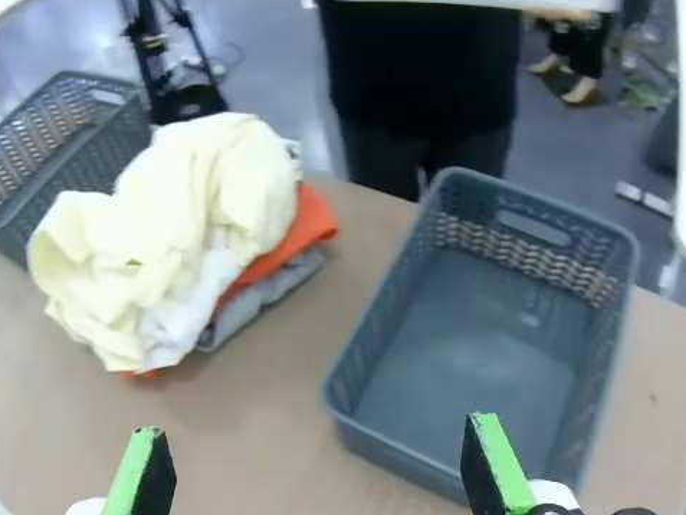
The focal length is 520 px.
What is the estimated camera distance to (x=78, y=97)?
0.787 meters

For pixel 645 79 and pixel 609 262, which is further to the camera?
pixel 645 79

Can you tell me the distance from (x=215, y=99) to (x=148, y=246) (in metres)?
1.956

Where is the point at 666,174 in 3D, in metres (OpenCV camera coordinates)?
(1.380, -0.378, 1.938)

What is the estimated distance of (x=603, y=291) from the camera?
0.546 metres

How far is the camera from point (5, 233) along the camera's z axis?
55.3 cm

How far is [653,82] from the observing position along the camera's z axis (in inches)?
89.92

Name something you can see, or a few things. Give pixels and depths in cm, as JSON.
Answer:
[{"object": "light grey garment", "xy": [261, 299], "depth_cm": 57.8}, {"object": "orange-red garment", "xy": [296, 228], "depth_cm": 56.9}, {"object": "white garment", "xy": [189, 317], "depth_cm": 49.9}]

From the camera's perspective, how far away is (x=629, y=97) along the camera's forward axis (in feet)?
7.258

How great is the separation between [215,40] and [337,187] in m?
2.346

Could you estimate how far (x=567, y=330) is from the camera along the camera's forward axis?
56.1 centimetres

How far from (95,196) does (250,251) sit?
19.8 cm

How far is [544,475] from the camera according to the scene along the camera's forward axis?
46.2 centimetres

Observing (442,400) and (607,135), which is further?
(607,135)

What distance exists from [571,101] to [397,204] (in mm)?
1901

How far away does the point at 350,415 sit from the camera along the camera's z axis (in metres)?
0.505

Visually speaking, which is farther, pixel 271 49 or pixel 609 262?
pixel 271 49

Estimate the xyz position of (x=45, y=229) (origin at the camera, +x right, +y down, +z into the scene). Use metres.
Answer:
(-0.315, -0.035, 0.496)
